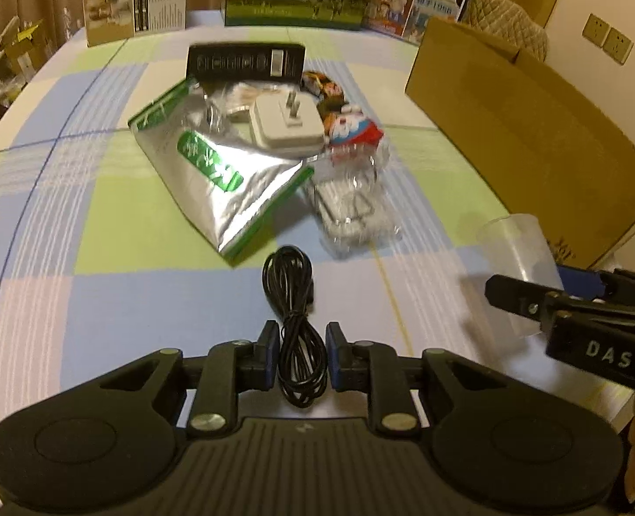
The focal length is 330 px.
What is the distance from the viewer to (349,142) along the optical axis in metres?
0.265

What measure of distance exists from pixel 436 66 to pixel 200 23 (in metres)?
0.434

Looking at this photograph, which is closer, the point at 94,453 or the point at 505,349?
the point at 94,453

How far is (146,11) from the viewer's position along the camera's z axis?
1.218 feet

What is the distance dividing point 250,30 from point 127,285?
505mm

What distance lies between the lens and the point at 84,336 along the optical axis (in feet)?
0.525

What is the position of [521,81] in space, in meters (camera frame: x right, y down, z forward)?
(0.199, -0.168, 0.237)

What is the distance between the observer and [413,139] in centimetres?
34.6

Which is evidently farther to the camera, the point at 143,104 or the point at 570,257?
the point at 143,104

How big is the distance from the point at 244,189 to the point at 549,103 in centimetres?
27.6

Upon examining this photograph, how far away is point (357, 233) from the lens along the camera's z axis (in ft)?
0.744

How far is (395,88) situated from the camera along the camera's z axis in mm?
417

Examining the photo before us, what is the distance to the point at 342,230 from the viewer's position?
0.222 meters

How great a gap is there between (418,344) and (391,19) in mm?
665

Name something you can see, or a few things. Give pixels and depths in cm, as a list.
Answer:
- checked tablecloth (93, 233): 20.1 cm

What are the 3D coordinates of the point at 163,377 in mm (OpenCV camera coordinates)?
(-40, 32, 76)

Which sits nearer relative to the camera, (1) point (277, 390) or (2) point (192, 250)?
(1) point (277, 390)

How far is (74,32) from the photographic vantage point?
2.890ft
